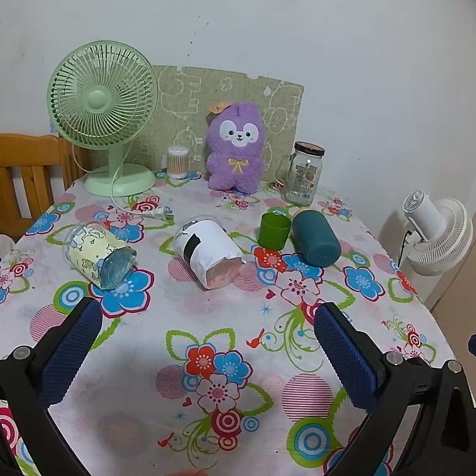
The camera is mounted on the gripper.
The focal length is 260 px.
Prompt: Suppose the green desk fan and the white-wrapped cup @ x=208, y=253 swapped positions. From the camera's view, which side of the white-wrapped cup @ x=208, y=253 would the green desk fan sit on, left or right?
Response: right

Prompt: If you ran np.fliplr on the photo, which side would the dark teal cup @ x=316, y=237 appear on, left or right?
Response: left

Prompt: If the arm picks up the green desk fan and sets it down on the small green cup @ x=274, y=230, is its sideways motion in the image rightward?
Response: yes

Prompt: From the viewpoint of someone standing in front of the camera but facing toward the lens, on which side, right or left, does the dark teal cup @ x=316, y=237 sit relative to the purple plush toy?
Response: left

